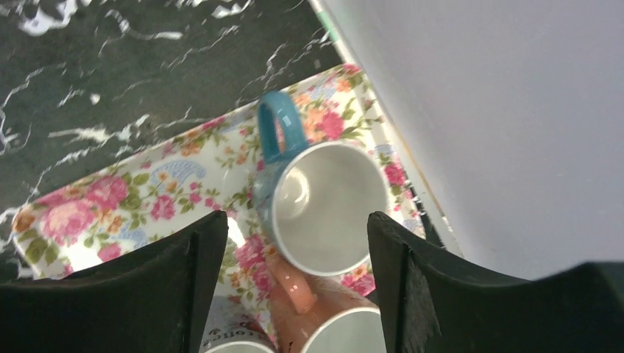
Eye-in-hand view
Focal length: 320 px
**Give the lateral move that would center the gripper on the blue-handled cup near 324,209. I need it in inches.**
For the blue-handled cup near 324,209: 0.7 inches to the right.

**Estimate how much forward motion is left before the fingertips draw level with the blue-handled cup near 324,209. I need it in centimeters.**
Looks like 6.6 centimeters.

